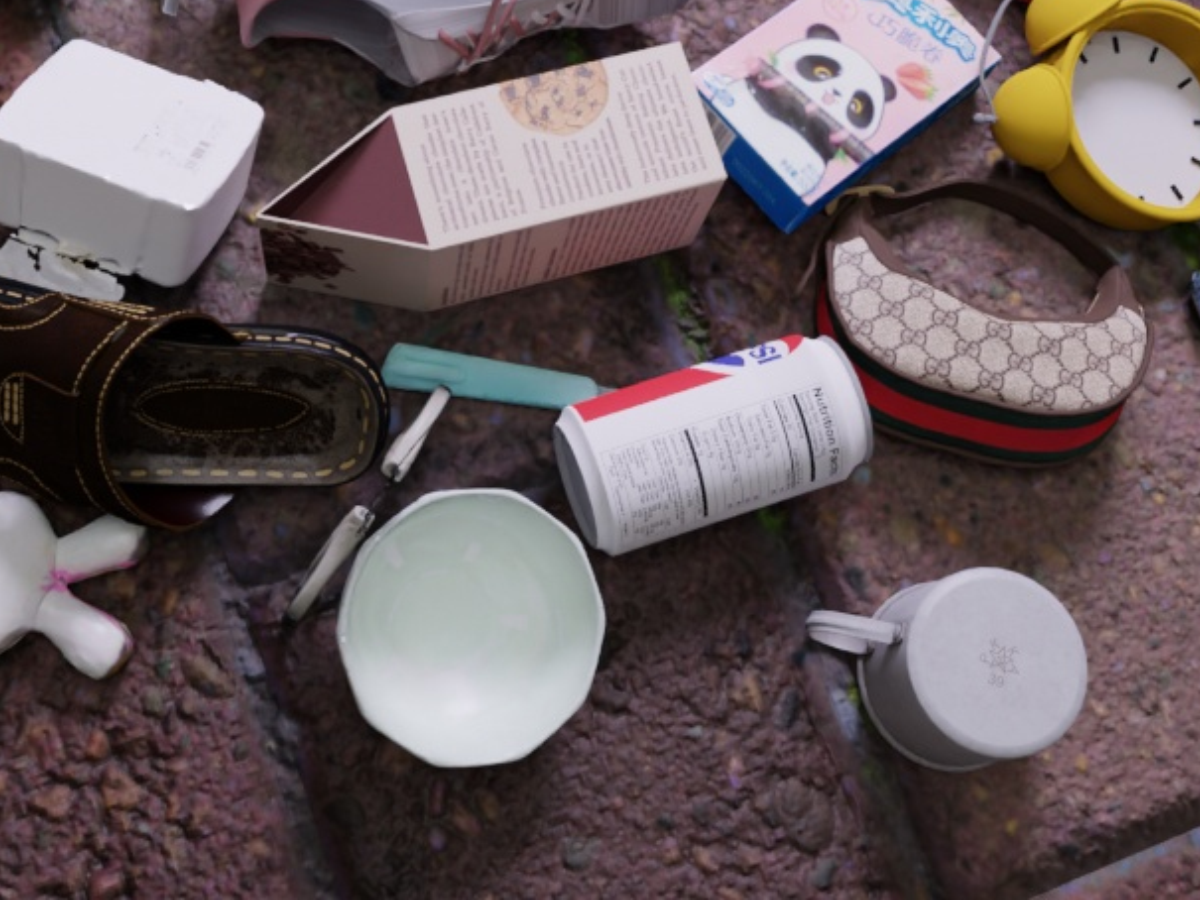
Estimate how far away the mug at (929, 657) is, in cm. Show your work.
Edge pixels: (808, 636), (1082, 636)
Real size across the line of sight ≈ 12.1 cm
Size in pixels = 1082 − 808 = 274 px
Focal length ≈ 1820 px
Depth = focal length × real size ÷ size in pixels = 1820 × 12.1 ÷ 274 = 80.4 cm
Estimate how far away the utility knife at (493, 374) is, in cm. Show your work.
Edge pixels: (384, 358), (595, 397)
Real size across the line of sight ≈ 10.2 cm
Size in pixels = √((595 − 384)² + (397 − 358)²) = 215 px
Depth = focal length × real size ÷ size in pixels = 1820 × 10.2 ÷ 215 = 86.3 cm
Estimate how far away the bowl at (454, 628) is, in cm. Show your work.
Edge pixels: (470, 489), (470, 768)
Real size across the line of sight ≈ 12.2 cm
Size in pixels = 768 − 489 = 279 px
Depth = focal length × real size ÷ size in pixels = 1820 × 12.2 ÷ 279 = 79.6 cm
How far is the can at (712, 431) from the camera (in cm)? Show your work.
Edge pixels: (565, 492), (864, 393)
Real size across the line of sight ≈ 14.4 cm
Size in pixels = √((864 − 565)² + (492 − 393)²) = 315 px
Depth = focal length × real size ÷ size in pixels = 1820 × 14.4 ÷ 315 = 83.2 cm
